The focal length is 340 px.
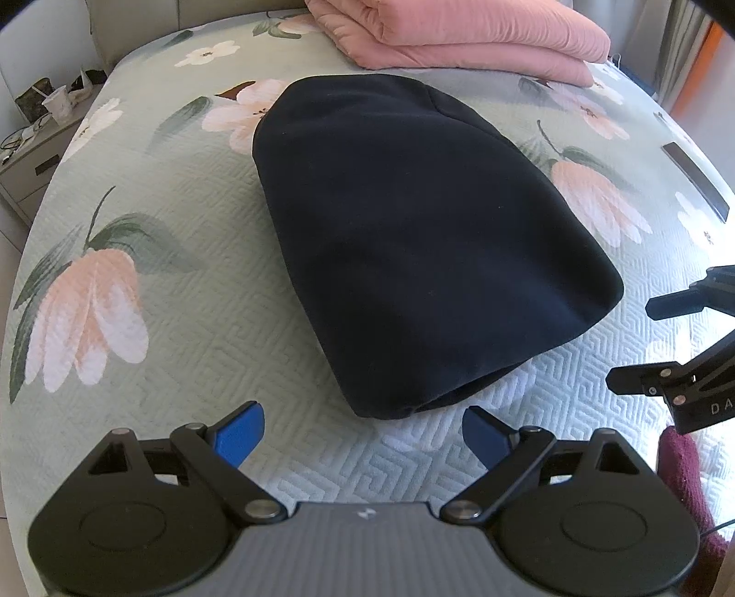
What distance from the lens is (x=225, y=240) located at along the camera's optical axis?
243 millimetres

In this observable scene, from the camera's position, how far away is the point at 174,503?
0.05 m

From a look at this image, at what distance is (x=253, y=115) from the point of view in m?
0.33

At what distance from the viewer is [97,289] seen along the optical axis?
0.22 metres

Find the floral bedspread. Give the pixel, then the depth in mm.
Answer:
[137, 413], 181 mm

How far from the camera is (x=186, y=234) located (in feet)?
0.81

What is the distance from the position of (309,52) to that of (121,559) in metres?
0.64

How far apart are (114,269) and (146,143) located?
0.650ft

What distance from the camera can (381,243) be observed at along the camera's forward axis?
179mm

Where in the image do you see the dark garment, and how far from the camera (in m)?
[413, 239], 0.185 m

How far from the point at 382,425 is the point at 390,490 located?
0.126ft

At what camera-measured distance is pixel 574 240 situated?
19.9cm

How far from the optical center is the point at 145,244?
0.791 ft

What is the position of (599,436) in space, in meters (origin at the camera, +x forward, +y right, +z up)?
(0.075, 0.067, -0.034)

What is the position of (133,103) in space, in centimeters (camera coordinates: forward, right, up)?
(37.1, -37.5, 34.9)

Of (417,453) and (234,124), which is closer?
(417,453)

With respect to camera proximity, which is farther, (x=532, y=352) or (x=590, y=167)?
(x=590, y=167)

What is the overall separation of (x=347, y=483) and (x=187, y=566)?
14.4 centimetres

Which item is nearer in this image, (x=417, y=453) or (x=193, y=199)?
(x=417, y=453)
